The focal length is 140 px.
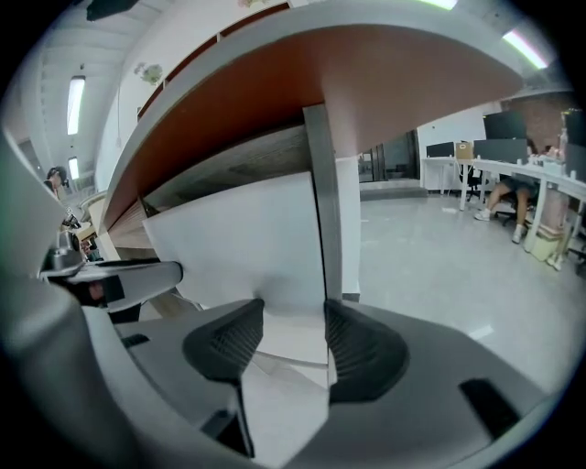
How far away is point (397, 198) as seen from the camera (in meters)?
1.81

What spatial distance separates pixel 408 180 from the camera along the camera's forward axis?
190.6 cm

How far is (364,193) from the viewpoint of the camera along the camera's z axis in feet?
6.92

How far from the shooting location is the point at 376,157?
1.95 m

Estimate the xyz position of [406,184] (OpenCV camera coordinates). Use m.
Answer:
(1.979, -0.836, 1.936)

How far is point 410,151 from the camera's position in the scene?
1723mm

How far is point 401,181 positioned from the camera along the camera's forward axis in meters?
1.94

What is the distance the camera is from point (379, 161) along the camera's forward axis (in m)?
1.97

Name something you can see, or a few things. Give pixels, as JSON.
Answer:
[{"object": "seated person", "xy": [513, 183]}, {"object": "reddish-brown desk underside", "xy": [366, 82]}]

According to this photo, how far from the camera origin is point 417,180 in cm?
185.5
